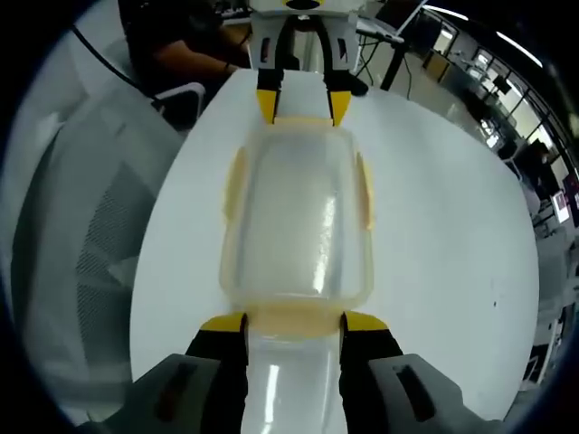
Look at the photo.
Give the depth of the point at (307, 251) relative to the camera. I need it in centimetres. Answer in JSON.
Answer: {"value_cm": 17.5}
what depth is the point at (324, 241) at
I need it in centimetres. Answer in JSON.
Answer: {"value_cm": 18.0}
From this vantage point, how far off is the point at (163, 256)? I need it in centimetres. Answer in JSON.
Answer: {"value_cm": 18.4}
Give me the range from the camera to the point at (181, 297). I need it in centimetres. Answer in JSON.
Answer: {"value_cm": 17.0}
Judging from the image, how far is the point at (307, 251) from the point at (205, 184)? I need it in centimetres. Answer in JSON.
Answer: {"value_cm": 15.0}
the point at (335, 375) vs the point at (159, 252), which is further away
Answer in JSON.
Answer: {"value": "point at (159, 252)"}
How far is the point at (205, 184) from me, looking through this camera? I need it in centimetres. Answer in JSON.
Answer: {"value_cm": 22.1}
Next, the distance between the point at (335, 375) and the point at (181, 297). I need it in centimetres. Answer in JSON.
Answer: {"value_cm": 18.5}
